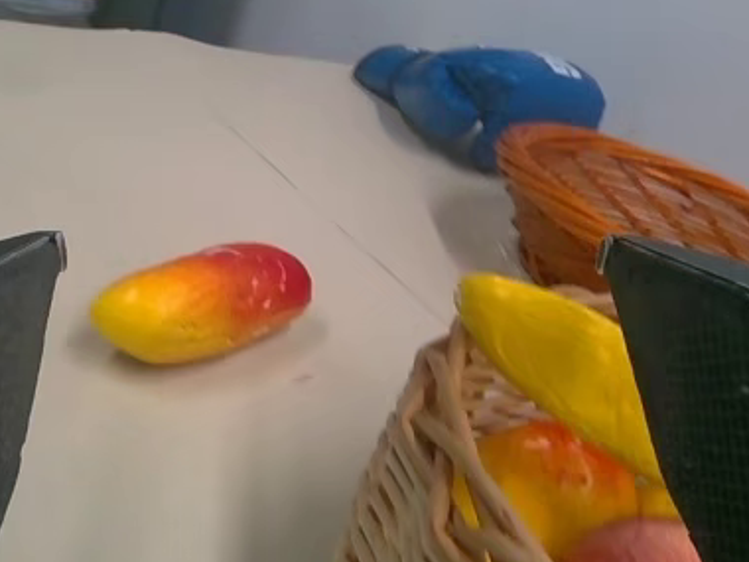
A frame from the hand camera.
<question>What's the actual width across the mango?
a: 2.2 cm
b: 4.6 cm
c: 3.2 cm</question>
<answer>b</answer>
